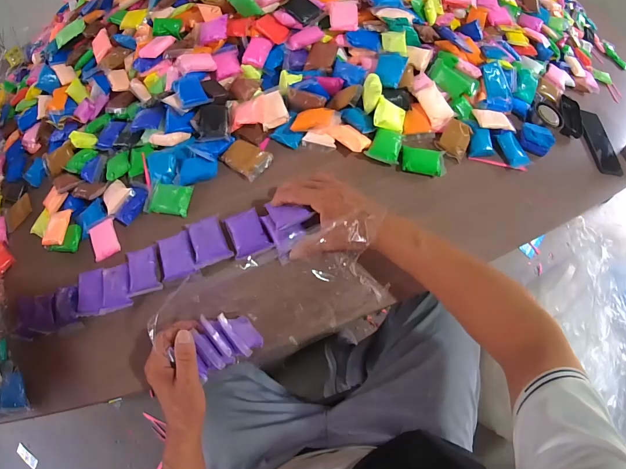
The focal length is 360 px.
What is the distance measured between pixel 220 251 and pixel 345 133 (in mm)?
251

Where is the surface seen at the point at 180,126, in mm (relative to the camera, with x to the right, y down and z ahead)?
(-205, -171, 511)

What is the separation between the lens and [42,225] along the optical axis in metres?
0.48

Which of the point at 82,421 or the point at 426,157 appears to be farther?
the point at 82,421

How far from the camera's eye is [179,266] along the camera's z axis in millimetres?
443

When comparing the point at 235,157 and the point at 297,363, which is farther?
the point at 297,363

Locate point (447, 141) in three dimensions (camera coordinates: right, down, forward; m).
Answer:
(0.211, -0.147, 0.519)

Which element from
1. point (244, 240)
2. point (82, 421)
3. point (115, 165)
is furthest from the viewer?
point (82, 421)

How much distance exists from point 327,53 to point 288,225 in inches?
12.64

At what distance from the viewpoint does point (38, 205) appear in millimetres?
522

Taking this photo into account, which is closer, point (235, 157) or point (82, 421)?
point (235, 157)

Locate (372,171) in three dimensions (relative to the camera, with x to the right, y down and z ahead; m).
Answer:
(0.089, -0.094, 0.521)

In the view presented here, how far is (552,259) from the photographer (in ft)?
3.78

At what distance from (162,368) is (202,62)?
0.47 m

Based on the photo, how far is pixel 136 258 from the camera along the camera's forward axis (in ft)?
1.47

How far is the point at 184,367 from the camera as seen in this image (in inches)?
13.27

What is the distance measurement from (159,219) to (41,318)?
0.806 feet

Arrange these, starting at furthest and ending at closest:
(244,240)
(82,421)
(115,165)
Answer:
(82,421) → (115,165) → (244,240)

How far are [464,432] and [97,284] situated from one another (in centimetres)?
57.6

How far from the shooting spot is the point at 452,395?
447mm

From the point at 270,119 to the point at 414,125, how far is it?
0.23 metres

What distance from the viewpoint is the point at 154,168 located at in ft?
1.65

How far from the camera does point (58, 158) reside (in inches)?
20.75
